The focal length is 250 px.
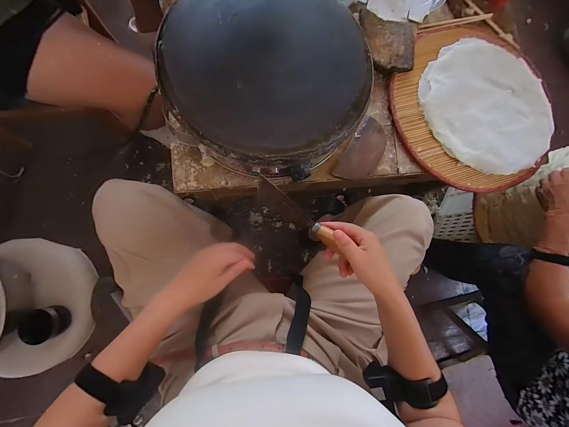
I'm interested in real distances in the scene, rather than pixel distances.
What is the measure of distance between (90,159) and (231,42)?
83.2 centimetres

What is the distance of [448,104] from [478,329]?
0.907 meters

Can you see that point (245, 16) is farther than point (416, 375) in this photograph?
Yes

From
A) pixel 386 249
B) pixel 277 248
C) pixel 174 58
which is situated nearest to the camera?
pixel 174 58

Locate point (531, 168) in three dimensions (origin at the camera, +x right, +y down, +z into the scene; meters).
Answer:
(0.625, -0.115, 0.644)

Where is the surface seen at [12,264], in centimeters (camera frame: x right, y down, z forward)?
(-52.0, 9.7, 48.5)

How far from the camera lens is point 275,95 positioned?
0.433 m

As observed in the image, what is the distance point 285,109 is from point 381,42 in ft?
1.300

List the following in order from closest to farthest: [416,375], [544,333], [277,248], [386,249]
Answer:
1. [416,375]
2. [386,249]
3. [544,333]
4. [277,248]

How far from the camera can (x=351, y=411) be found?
23.3cm

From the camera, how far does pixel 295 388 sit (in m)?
0.255

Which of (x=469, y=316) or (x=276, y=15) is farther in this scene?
(x=469, y=316)

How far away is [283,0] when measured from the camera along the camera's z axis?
18.13 inches

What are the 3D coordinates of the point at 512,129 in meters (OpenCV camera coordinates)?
(0.562, -0.208, 0.627)

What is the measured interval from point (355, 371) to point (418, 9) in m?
0.888

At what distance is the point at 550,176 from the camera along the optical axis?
64.2 cm

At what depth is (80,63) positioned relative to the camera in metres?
0.613

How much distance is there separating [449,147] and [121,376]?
29.87 inches

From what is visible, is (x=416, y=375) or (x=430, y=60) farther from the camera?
(x=430, y=60)

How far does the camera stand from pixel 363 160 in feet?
1.898

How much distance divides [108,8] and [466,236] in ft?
5.516

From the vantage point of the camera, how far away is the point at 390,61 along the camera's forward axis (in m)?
0.619

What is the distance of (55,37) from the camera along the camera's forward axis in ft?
1.852
